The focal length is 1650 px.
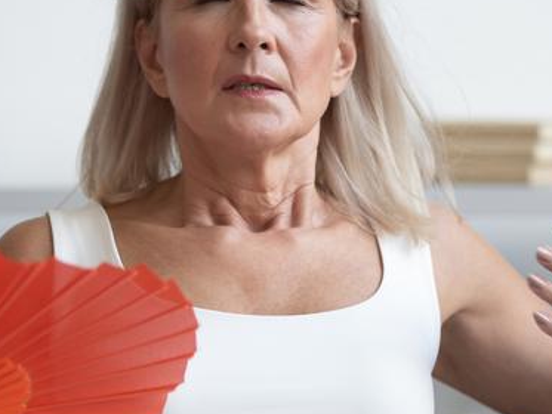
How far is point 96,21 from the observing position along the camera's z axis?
4067 mm

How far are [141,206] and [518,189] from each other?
79.6 inches

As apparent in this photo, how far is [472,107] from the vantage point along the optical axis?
4148 mm

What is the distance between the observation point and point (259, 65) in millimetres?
1694

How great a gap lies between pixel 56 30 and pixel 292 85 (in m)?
2.43

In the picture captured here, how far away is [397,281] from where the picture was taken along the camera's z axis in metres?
1.77

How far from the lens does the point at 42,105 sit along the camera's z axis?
408 cm

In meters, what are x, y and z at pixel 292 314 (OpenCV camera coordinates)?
(0.02, 0.11, 1.71)

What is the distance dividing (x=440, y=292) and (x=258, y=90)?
0.31 meters

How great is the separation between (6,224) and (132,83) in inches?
92.2

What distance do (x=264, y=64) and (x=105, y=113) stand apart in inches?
11.5

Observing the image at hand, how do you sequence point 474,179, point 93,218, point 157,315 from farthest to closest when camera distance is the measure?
1. point 474,179
2. point 93,218
3. point 157,315

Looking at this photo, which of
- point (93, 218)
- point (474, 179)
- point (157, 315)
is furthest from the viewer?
point (474, 179)

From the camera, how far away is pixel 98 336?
149 centimetres

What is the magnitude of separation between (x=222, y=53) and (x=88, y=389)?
0.40 metres

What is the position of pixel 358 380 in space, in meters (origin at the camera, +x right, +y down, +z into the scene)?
(0.08, 0.18, 1.68)

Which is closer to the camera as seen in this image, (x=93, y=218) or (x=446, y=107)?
(x=93, y=218)

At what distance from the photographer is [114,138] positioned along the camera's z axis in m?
1.91

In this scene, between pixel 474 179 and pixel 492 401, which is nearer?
pixel 492 401

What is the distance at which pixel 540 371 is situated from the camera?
1854 millimetres

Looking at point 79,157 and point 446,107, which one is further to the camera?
point 446,107

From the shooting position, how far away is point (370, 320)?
5.65 ft

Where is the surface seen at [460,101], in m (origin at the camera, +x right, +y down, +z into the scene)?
(0.46, -0.27, 4.14)
